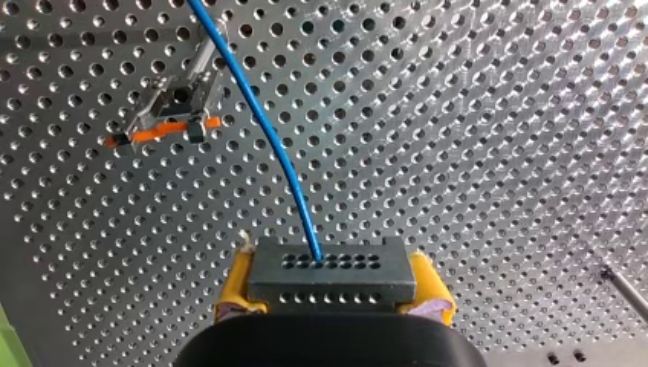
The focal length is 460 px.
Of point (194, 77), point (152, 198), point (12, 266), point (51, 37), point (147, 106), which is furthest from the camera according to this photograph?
point (12, 266)

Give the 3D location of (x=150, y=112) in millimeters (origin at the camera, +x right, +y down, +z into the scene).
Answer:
(-68, -33, 179)

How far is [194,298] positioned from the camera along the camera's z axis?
0.414 meters

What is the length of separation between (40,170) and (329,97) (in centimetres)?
21.7

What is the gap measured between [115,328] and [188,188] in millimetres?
168

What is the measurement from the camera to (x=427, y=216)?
15.26 inches

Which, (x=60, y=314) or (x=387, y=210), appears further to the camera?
(x=60, y=314)

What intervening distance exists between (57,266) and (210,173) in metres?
0.159

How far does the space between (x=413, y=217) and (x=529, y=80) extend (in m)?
0.138

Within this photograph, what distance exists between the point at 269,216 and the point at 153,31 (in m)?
0.159

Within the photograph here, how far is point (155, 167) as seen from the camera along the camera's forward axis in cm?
34.4

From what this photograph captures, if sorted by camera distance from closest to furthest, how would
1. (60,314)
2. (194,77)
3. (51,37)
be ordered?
1. (194,77)
2. (51,37)
3. (60,314)

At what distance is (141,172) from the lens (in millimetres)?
345

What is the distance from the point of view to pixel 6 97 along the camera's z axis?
0.308 m

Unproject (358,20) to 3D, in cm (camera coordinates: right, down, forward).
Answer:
(2.1, -11.5, 30.1)

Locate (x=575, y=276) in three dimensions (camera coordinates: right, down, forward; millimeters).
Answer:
(237, 76, 440)

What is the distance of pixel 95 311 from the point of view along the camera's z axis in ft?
1.349

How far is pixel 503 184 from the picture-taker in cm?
37.8

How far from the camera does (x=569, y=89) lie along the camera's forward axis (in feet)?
1.115

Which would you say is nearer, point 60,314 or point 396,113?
point 396,113

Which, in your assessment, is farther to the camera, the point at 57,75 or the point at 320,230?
the point at 320,230

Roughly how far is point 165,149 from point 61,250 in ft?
0.426

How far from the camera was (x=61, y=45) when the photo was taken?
0.966 feet
